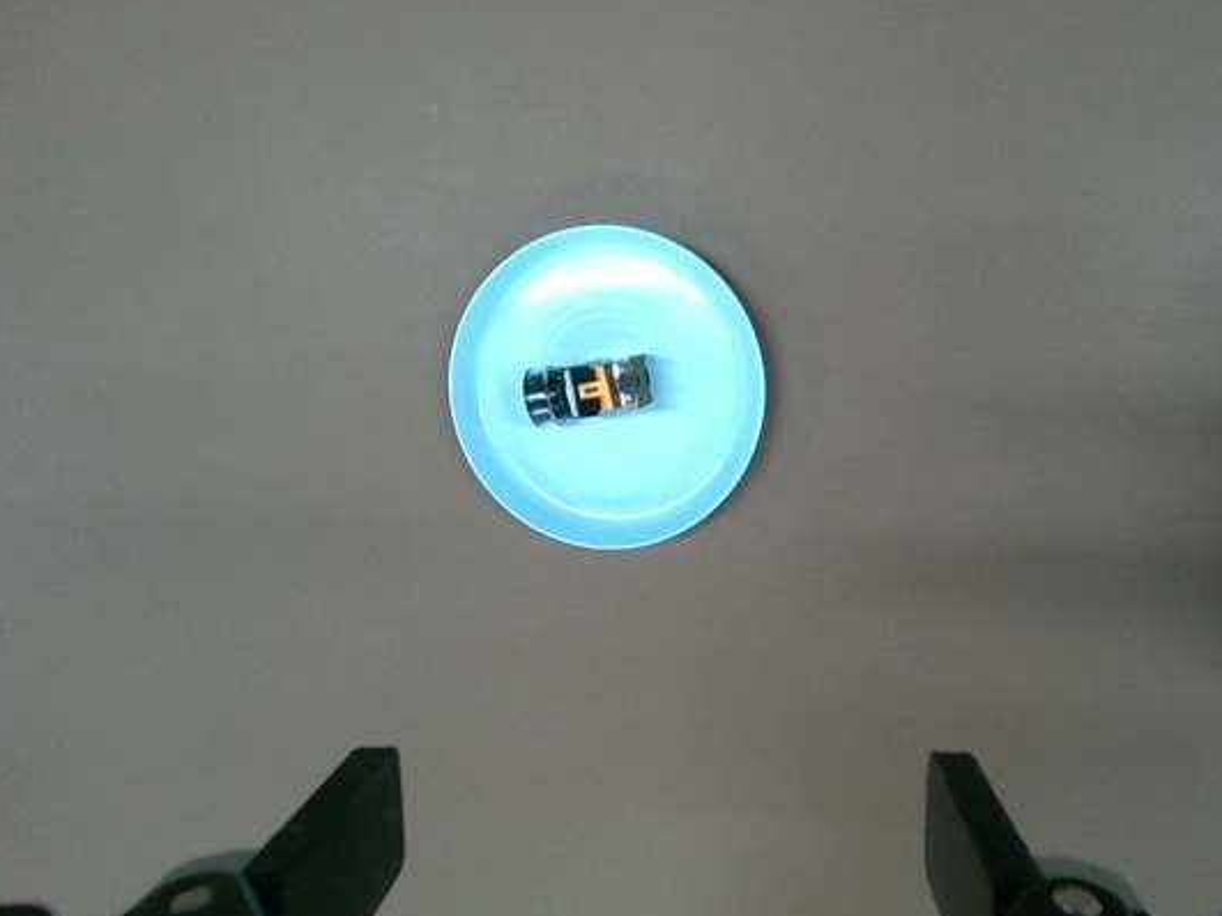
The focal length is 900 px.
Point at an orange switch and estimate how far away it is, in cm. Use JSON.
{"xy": [590, 392], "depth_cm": 49.2}
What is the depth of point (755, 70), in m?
0.485
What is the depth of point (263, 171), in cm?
52.9
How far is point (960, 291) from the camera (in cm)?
49.1
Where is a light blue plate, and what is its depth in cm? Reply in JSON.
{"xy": [599, 500], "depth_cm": 53.1}
